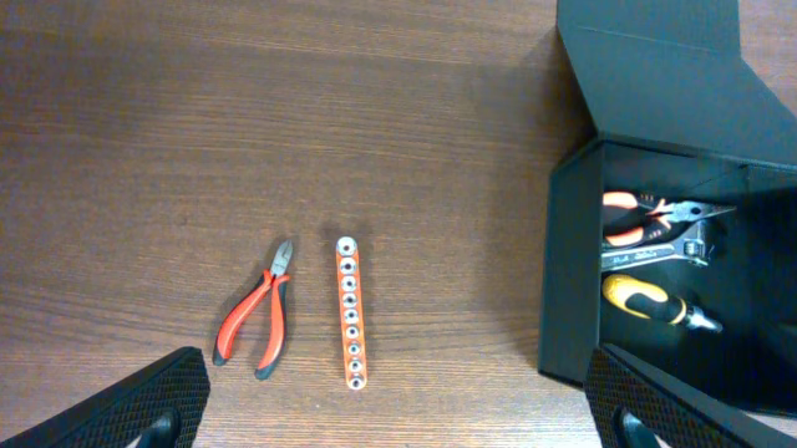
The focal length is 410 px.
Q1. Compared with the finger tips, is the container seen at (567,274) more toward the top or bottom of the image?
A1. Top.

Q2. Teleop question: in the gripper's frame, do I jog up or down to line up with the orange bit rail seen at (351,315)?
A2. Down.

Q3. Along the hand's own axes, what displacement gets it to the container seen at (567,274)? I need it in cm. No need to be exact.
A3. 13 cm to the right, 11 cm down, 20 cm forward.

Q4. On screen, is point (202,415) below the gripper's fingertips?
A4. Yes.

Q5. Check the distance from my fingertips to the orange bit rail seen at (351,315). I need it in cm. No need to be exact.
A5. 24 cm.

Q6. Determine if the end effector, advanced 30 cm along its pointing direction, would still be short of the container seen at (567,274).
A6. No.

